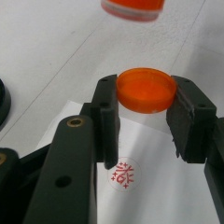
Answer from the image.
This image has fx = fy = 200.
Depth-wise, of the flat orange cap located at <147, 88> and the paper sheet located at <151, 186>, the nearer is the flat orange cap.
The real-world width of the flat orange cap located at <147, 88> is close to 24 mm.
